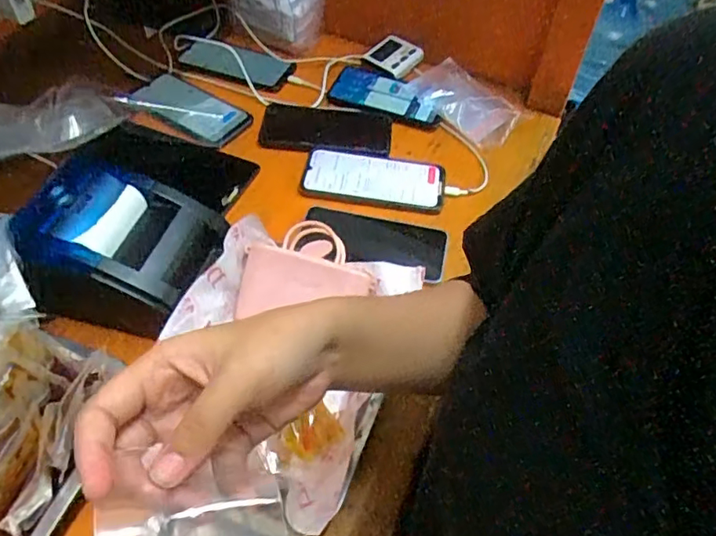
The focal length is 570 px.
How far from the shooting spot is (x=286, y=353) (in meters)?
0.268

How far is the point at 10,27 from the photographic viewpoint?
802mm

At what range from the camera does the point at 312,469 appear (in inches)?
18.89

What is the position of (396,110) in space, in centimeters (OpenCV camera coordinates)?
(5.4, -21.9, 79.2)

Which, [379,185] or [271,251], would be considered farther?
[379,185]

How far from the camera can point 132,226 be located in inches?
21.41

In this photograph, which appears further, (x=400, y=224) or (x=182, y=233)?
(x=400, y=224)

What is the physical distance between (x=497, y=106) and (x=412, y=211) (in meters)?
0.245

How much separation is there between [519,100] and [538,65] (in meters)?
0.053

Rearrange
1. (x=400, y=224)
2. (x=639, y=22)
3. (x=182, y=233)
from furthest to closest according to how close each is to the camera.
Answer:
(x=639, y=22), (x=400, y=224), (x=182, y=233)

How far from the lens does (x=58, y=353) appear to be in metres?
0.486

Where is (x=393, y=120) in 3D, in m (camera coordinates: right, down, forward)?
(0.049, -0.203, 0.781)

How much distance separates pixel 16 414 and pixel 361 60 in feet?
2.137

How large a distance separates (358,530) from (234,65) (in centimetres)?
65.9

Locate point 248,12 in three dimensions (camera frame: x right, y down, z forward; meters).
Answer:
(-0.163, -0.381, 0.852)

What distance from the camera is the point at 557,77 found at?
2.596 ft

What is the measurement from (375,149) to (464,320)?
0.412 metres

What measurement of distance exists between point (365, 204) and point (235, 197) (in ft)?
0.511

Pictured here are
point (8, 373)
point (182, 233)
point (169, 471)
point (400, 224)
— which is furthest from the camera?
point (400, 224)

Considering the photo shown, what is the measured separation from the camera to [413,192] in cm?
69.6

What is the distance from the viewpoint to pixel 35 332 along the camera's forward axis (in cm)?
46.7

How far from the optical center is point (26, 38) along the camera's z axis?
81.7 cm

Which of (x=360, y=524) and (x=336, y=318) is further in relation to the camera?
(x=360, y=524)
